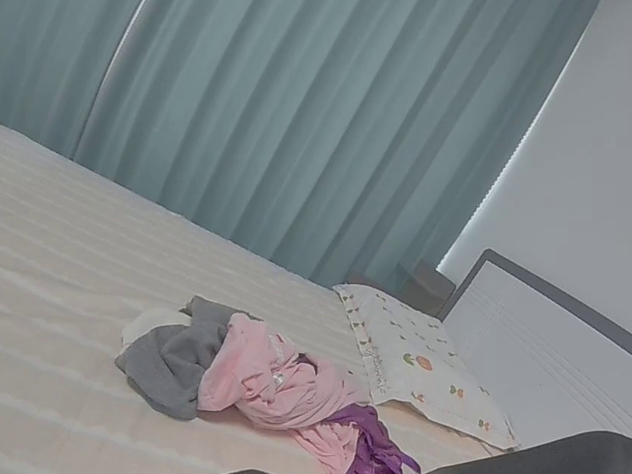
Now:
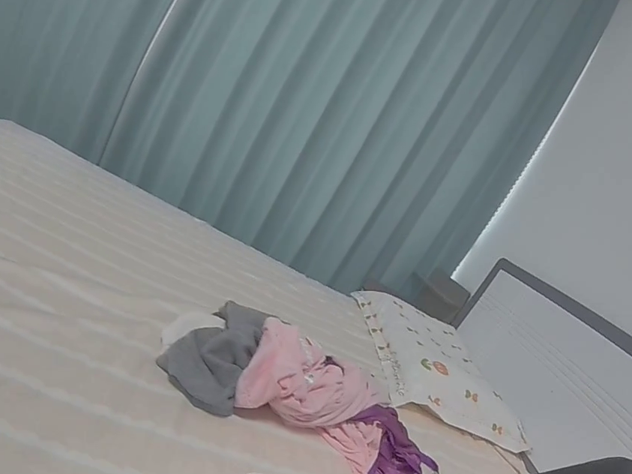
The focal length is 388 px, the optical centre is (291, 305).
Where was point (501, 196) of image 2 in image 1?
[487, 186]
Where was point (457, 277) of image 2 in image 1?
[442, 268]
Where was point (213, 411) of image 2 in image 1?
[174, 414]
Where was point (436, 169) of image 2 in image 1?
[420, 159]
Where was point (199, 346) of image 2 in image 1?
[159, 345]
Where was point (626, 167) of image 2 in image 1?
[614, 155]
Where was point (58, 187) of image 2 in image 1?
[25, 181]
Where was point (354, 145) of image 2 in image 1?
[335, 135]
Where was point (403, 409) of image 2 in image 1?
[384, 407]
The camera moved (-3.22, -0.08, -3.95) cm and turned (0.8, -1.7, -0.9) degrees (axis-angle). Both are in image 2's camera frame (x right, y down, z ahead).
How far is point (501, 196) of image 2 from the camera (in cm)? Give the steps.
In image 1: (487, 186)
Lens distortion: too large to triangulate
Depth ≈ 167.8 cm
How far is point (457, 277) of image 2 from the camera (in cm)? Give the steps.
In image 1: (442, 268)
Lens distortion: too large to triangulate
Depth ≈ 176.5 cm
